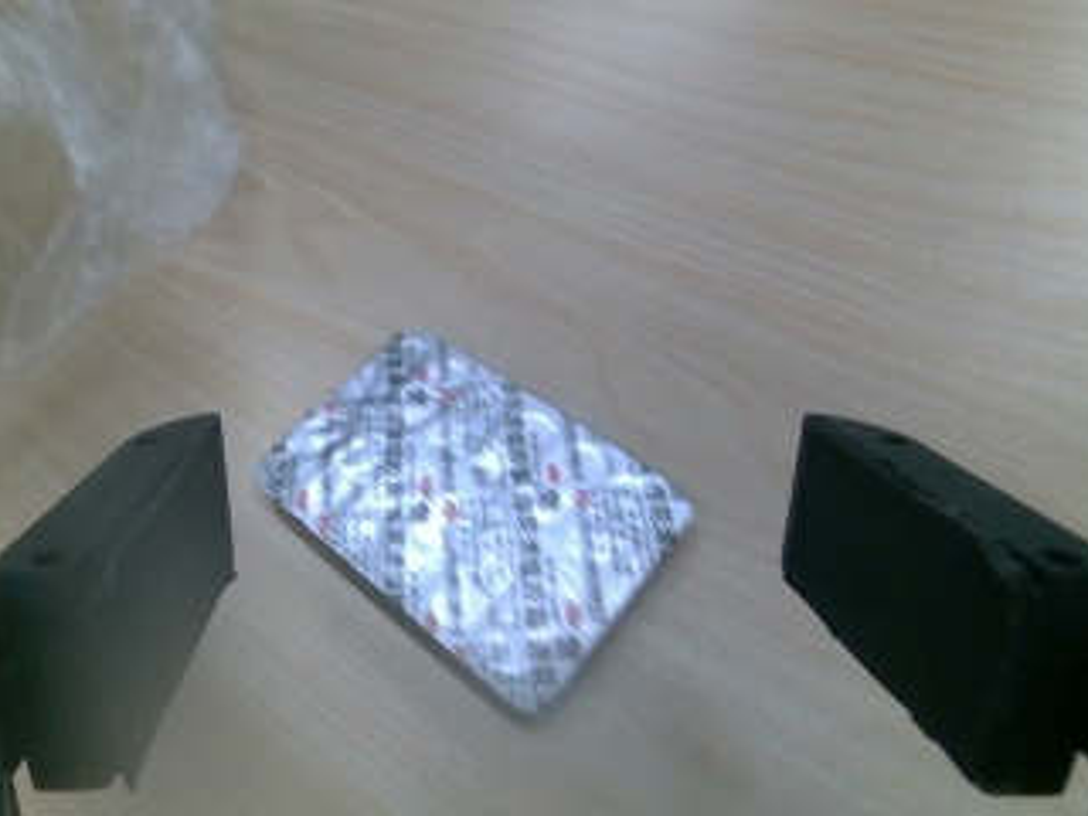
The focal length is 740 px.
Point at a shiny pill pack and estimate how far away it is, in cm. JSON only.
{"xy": [481, 511], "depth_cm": 16.3}
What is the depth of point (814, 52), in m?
0.255
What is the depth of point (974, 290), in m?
0.190
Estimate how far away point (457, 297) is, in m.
0.211
